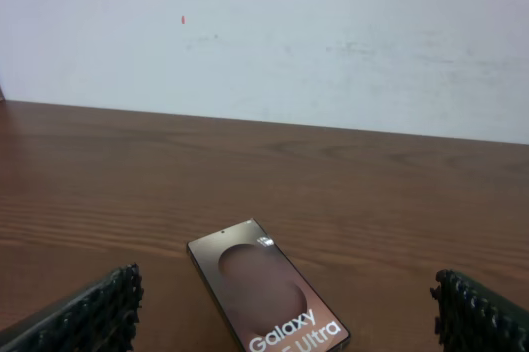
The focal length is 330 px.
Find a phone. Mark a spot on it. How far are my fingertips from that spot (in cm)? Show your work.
Where the fingertips would meet: pixel (293, 287), depth ~ 9.5 cm
Phone: pixel (281, 320), depth ~ 25.7 cm
Ahead = object depth - fingertip depth = 25.7 - 9.5 = 16.2 cm
Right of the fingertips ~ -1.1 cm
Down from the fingertips ~ 8.4 cm
Distance = sqrt(ahead**2 + right**2 + down**2) = sqrt(16.2**2 + (-1.1)**2 + 8.4**2) = 18.3 cm
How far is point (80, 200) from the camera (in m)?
0.373
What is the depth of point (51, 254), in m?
0.303
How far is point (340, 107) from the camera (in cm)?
60.1
